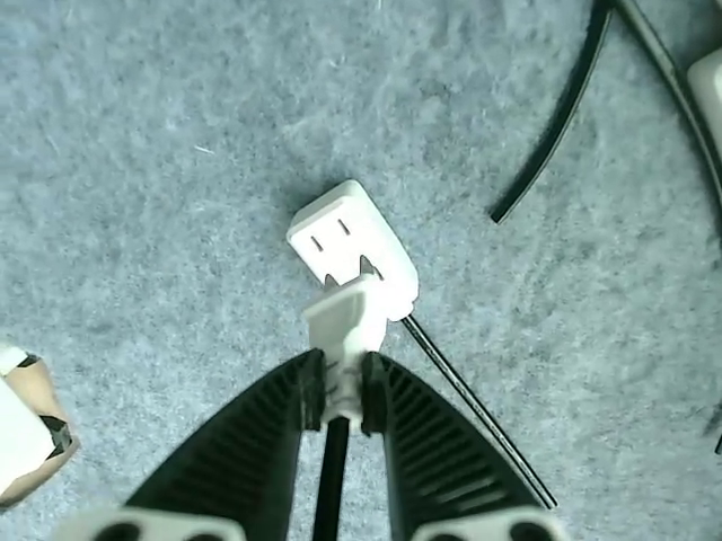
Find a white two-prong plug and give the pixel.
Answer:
(344, 327)

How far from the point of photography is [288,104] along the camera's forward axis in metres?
0.178

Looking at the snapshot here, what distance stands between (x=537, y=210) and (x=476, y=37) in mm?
65

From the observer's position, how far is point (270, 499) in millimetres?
80

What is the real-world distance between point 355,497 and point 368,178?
6.45 inches

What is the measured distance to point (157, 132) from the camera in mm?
184

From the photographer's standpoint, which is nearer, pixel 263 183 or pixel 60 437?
pixel 263 183

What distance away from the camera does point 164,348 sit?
224 mm

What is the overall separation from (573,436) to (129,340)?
0.204 m

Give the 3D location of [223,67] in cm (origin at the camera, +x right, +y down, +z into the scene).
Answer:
(-5.1, -7.0, 17.4)

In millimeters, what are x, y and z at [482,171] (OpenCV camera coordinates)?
(39, -36, 185)

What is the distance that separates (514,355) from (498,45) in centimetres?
12.3

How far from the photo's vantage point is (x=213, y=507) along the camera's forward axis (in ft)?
0.253

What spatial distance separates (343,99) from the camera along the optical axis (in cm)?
17.7

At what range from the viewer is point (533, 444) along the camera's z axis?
0.238m

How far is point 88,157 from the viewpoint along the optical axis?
188 mm

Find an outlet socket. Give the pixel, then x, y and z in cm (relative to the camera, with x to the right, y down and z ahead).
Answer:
[340, 231], at (-1.2, -1.4, 17.6)

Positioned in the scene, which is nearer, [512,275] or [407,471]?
[407,471]
